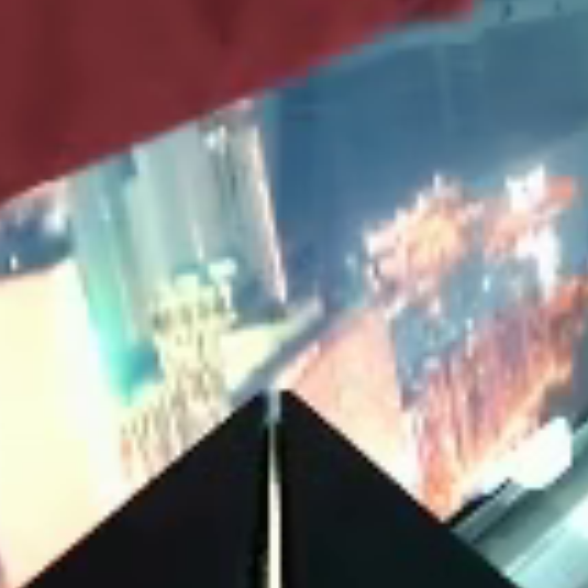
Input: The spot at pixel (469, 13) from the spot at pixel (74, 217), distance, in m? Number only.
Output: 0.246
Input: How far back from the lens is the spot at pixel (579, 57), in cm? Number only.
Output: 67.6
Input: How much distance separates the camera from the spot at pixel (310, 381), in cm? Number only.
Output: 53.1
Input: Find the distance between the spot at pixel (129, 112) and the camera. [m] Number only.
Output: 0.444
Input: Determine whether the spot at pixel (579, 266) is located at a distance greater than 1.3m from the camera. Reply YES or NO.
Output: NO
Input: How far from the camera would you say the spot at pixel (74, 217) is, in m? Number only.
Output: 0.432
